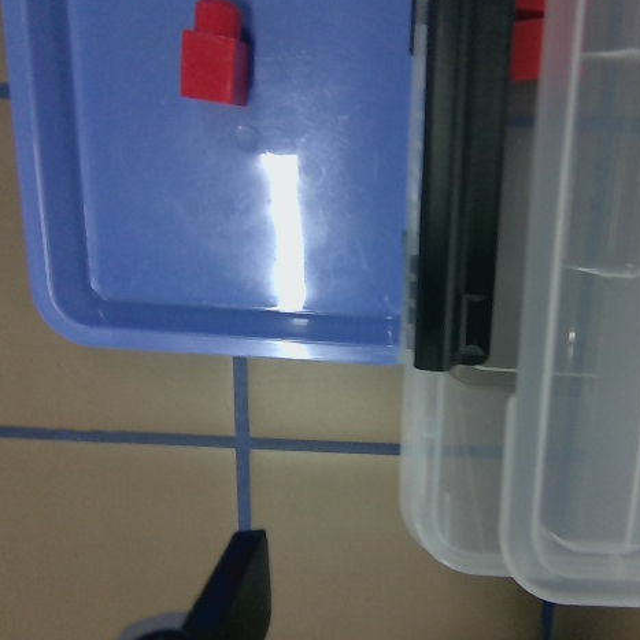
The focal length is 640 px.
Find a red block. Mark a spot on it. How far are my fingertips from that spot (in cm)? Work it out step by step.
Where the fingertips would meet: pixel (458, 541), depth ≈ 16.0 cm
Red block: pixel (215, 56), depth ≈ 36.1 cm
Forward = object depth - fingertip depth = 36.1 - 16.0 = 20.1 cm
Right of the fingertips ≈ -12.2 cm
Down from the fingertips ≈ -20.3 cm
Total distance = √(forward² + right² + down²) = √(20.1² + (-12.2)² + (-20.3)²) = 31.1 cm
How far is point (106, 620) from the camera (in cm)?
49.0
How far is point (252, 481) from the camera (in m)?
0.461
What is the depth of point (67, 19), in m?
0.373
